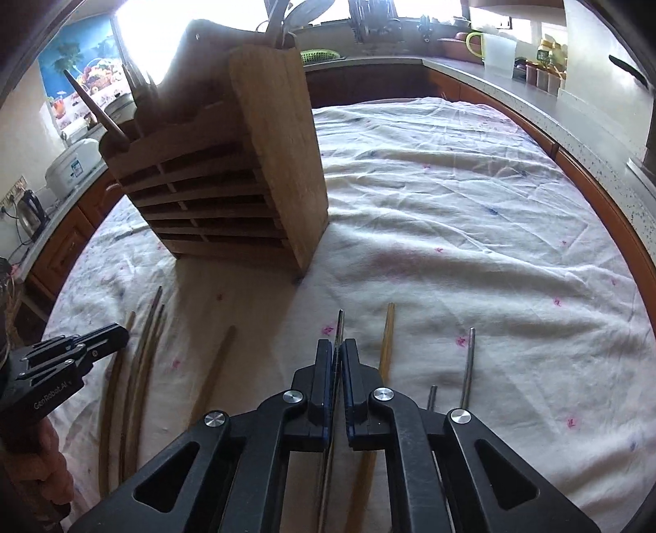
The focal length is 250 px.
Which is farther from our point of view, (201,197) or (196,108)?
(201,197)

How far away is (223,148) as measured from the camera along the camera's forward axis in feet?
0.297

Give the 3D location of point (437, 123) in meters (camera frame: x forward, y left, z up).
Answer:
(0.275, -0.143, 0.215)

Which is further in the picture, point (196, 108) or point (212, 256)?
point (212, 256)

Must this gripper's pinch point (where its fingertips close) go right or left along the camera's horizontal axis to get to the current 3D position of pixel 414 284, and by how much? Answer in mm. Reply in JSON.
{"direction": "right", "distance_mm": 45}

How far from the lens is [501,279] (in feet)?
0.421

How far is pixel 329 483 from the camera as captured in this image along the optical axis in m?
0.085

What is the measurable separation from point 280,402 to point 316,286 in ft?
0.282

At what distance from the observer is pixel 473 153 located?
0.210 metres

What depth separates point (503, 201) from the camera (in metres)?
0.167

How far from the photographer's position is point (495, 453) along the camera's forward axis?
0.043 m

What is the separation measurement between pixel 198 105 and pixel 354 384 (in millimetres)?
125

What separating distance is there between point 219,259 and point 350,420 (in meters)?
0.153

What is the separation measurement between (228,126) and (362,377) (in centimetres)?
11.1

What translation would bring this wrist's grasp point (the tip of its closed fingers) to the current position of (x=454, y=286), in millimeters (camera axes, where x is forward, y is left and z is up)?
(3, -68, 33)

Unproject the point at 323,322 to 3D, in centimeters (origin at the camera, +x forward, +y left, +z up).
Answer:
(13.4, 0.5, -2.2)

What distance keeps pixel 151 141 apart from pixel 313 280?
0.126 meters

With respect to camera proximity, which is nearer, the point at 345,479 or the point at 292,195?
the point at 345,479

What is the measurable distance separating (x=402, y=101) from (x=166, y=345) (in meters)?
0.471

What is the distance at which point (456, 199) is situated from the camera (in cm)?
17.5

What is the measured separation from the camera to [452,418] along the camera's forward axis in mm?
60

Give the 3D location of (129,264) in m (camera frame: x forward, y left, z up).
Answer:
(0.202, 0.214, 0.017)

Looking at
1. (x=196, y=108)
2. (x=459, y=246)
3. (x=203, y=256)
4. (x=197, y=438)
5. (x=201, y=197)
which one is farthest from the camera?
(x=203, y=256)

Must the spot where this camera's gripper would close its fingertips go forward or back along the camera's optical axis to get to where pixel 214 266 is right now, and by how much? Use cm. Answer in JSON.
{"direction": "forward", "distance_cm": 4.4}

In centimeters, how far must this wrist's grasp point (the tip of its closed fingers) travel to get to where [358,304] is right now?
2.8

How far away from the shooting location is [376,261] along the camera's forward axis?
0.152 m

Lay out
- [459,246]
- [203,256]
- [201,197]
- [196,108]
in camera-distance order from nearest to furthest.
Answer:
[196,108]
[201,197]
[459,246]
[203,256]
